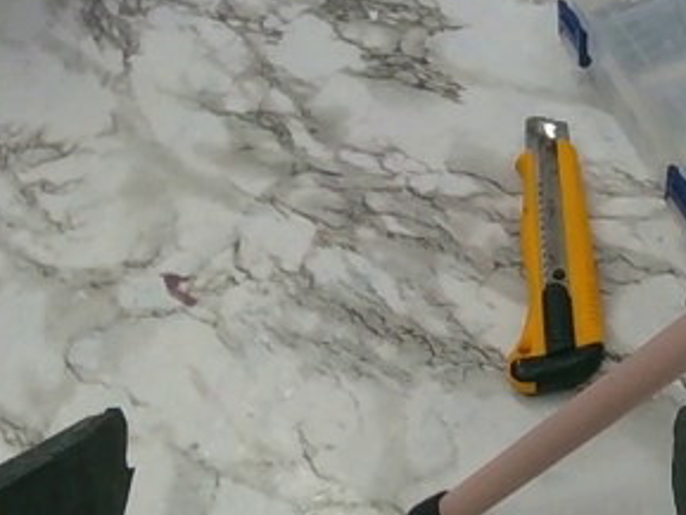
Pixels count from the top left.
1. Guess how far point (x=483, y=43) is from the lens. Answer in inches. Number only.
19.9
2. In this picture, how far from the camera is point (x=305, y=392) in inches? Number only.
15.8
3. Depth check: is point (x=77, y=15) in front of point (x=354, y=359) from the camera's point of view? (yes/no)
no
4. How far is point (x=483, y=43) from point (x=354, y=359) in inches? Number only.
7.9
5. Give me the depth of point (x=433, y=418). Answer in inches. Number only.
14.9
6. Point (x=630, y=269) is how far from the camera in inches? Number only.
15.6
